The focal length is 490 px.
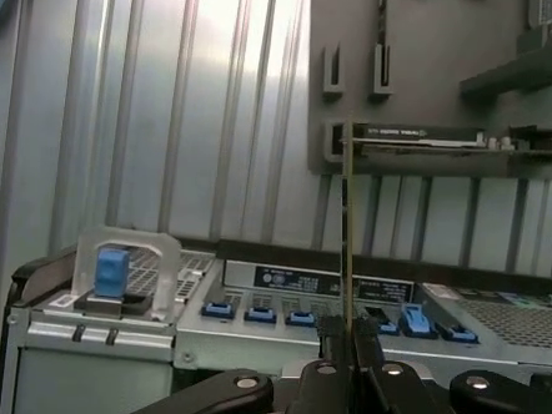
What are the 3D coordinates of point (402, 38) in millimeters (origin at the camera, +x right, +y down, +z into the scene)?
(97, -130, 363)

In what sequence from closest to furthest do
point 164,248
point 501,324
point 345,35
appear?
point 164,248, point 501,324, point 345,35

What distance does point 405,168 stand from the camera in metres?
0.376

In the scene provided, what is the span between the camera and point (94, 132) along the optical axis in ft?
1.238

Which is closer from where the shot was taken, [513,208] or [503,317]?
[503,317]

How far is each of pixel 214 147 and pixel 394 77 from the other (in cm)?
14.7

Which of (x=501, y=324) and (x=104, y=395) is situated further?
(x=501, y=324)

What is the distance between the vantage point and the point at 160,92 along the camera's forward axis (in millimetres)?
375

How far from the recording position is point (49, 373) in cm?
22.4

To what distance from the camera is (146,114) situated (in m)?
0.376

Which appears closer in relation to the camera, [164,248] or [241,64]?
[164,248]

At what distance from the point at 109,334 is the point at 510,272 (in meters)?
0.297

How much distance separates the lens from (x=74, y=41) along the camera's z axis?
0.372 metres

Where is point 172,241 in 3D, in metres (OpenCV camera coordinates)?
(-0.051, 0.017, 0.252)

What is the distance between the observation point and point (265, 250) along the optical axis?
1.214 ft

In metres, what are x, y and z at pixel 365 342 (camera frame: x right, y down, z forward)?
(0.025, 0.037, 0.134)

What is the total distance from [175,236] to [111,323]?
163 mm

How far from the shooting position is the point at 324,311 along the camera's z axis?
0.338 m

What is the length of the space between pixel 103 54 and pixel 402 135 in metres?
0.231

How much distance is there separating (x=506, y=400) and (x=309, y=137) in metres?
0.297

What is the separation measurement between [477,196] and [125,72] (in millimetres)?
289

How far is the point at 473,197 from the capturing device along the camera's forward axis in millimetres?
382

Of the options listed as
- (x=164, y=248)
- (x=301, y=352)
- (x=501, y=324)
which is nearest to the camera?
(x=301, y=352)
